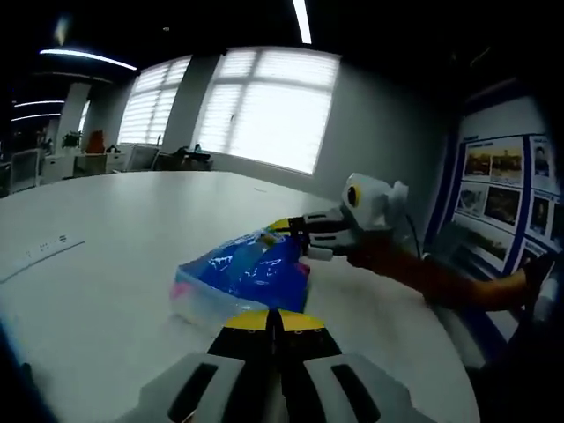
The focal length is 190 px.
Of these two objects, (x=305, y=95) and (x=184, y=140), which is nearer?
(x=305, y=95)

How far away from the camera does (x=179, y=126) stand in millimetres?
2336

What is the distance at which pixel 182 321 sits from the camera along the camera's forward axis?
5.38 inches

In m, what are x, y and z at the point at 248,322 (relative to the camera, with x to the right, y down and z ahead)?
(-0.015, 0.051, 0.087)

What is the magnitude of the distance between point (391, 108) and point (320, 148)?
106.8 centimetres

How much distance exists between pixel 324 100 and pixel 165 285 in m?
2.372

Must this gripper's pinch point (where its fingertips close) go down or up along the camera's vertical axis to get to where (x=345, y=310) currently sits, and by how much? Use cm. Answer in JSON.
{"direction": "down", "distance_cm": 6.1}

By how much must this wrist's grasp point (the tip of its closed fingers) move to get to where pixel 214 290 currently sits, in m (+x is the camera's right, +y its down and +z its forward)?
(-0.043, -0.003, 0.000)

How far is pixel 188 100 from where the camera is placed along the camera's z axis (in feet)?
7.256

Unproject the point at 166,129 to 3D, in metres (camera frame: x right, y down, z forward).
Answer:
(-1.863, -1.575, 2.417)

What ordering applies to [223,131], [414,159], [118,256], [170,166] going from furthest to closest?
[223,131]
[170,166]
[414,159]
[118,256]

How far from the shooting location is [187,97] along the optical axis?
2205 millimetres

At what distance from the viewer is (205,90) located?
211.1 cm

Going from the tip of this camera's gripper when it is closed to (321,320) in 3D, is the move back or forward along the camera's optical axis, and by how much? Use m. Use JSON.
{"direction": "forward", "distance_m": 0.064}

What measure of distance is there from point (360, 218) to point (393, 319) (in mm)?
157

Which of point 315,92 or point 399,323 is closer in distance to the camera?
point 399,323

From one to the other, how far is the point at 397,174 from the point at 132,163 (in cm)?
305.9

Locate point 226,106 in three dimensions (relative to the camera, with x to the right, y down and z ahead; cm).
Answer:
(-70.8, -164.4, 215.5)

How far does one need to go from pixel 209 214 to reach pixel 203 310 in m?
0.331

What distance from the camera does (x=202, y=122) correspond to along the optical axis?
2297 millimetres

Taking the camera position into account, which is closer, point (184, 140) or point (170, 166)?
point (170, 166)

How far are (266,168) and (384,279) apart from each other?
6.645ft

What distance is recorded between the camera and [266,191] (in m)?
1.040

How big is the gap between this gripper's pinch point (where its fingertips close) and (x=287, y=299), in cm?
1.5

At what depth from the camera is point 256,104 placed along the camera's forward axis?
205.5cm

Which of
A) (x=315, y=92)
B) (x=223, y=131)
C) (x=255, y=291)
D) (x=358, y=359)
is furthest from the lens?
(x=223, y=131)

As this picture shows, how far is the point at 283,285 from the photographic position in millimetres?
144
